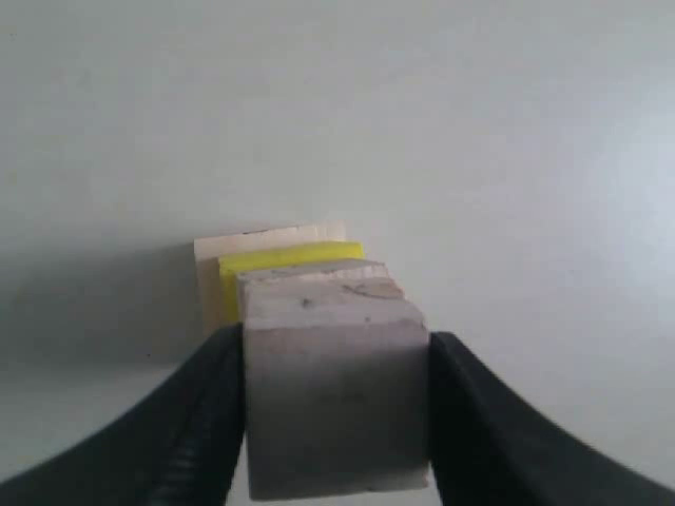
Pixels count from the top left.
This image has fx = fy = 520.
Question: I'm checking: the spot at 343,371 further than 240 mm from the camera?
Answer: No.

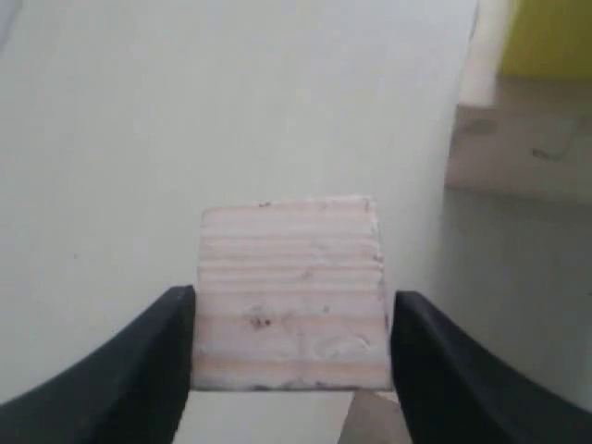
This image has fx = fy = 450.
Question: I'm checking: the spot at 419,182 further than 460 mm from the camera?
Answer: No.

